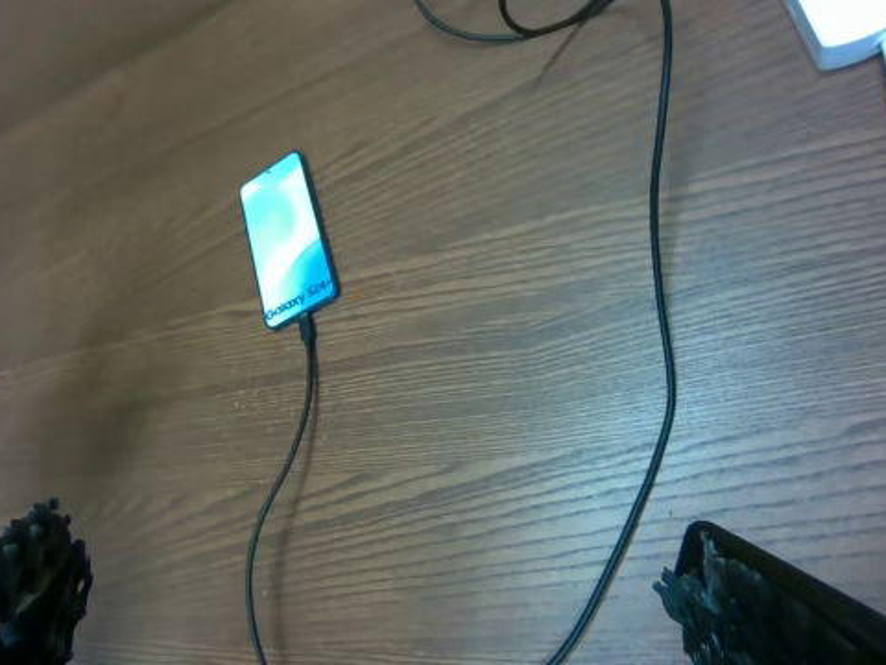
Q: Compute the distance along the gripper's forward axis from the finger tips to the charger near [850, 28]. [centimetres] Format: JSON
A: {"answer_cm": 30.8}
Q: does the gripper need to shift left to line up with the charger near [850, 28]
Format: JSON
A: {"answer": false}
